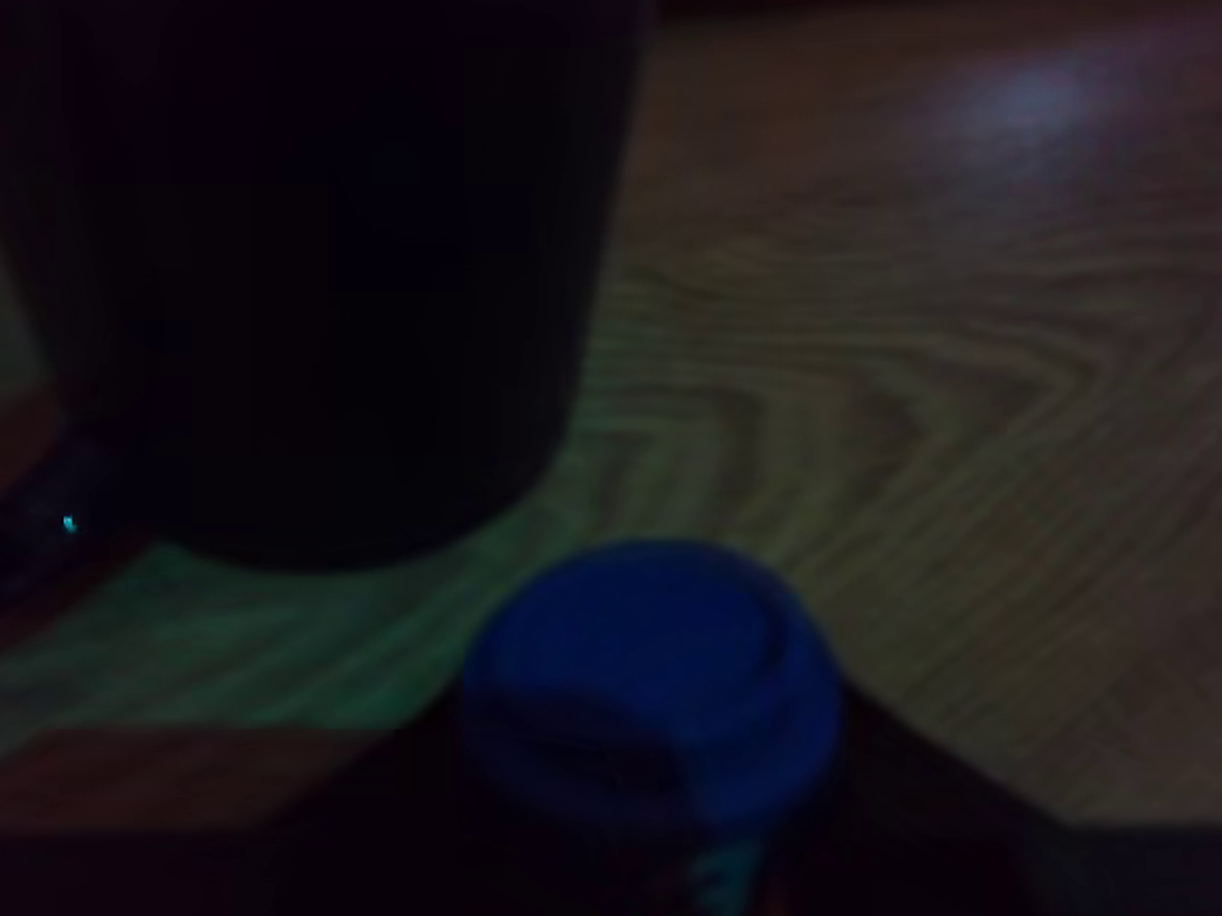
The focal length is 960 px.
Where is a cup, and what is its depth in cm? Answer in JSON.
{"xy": [343, 234], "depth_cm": 9.5}
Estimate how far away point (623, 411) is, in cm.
16.1
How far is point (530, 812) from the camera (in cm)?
8.1
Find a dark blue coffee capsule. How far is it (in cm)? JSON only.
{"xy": [653, 687], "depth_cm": 8.4}
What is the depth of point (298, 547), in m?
0.130
